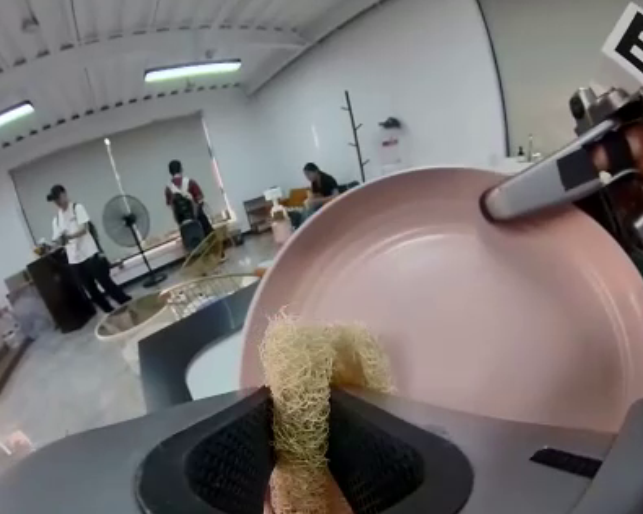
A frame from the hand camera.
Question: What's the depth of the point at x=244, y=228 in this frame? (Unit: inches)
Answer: 186.9 in.

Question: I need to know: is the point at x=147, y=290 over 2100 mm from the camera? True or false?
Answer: True.

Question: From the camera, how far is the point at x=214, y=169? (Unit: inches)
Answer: 168.8 in.

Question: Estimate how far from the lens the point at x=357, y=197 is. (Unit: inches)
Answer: 6.8 in.

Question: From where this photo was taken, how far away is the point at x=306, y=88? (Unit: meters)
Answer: 3.355 m.

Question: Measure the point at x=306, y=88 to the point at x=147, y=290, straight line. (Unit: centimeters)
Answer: 381.4 cm.

